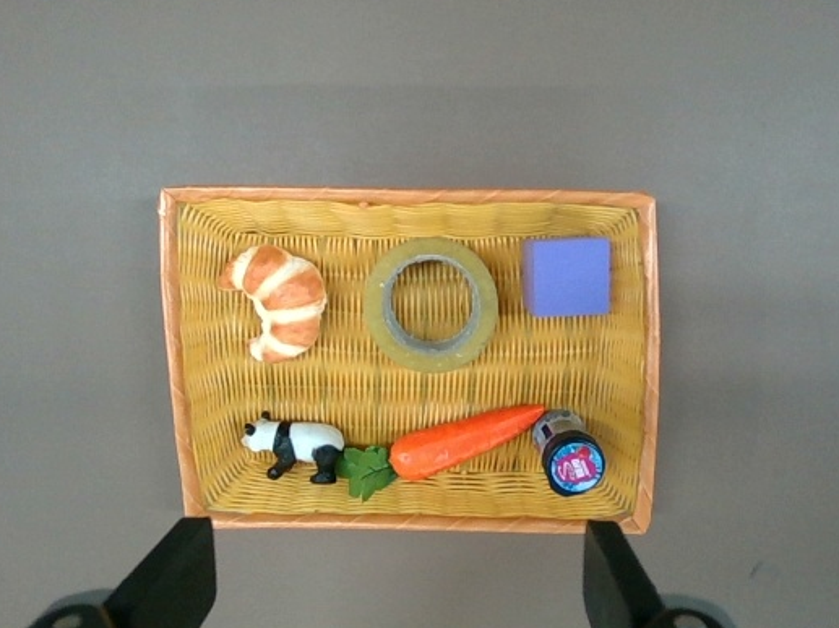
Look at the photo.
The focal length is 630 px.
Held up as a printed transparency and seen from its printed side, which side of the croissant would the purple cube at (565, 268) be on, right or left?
right
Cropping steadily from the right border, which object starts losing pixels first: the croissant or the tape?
the tape
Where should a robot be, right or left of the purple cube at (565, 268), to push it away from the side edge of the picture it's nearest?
right
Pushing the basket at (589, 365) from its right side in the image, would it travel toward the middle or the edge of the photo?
the middle
